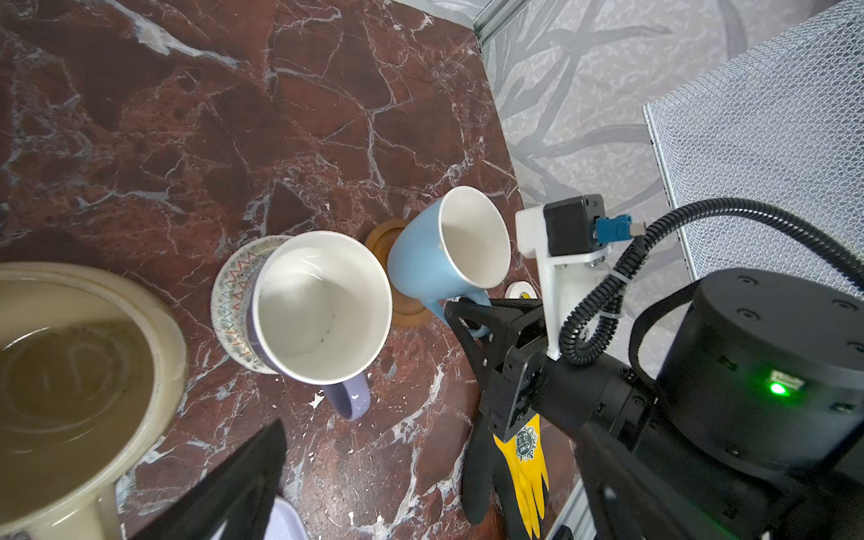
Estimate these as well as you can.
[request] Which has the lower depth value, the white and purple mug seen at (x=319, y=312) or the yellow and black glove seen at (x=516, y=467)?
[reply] white and purple mug
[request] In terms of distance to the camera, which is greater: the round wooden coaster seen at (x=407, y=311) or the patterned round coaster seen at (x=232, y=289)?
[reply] round wooden coaster
